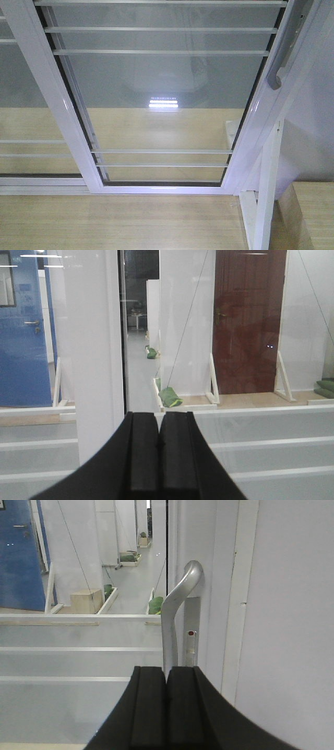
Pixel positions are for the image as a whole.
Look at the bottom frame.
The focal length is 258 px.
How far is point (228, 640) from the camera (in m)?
0.477
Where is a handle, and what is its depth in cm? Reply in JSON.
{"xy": [169, 617], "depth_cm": 37.4}
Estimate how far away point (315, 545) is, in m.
0.396
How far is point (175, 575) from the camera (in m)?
0.422
